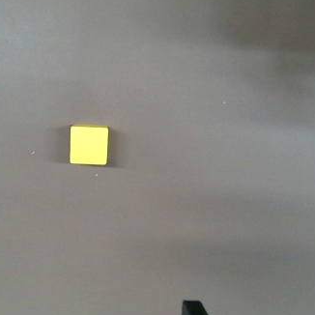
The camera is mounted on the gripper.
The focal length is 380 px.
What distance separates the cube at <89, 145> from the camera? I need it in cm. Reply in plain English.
The camera sees the cube at <89, 145> at a depth of 49.6 centimetres.
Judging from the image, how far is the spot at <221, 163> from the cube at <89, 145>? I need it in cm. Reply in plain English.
The distance separating the spot at <221, 163> and the cube at <89, 145> is roughly 20.1 centimetres.
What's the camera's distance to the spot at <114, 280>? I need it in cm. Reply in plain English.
The spot at <114, 280> sits 58.2 centimetres from the camera.
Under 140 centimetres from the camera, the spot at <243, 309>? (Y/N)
Y
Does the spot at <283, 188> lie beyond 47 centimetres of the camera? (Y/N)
Y
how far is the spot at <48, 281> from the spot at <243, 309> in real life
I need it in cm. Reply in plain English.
Taking depth into account, the spot at <243, 309> and the spot at <48, 281> are 31.8 centimetres apart.
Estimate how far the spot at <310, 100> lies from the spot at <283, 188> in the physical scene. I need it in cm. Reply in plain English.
A string stretched from the spot at <283, 188> to the spot at <310, 100> would measure 13.2 centimetres.
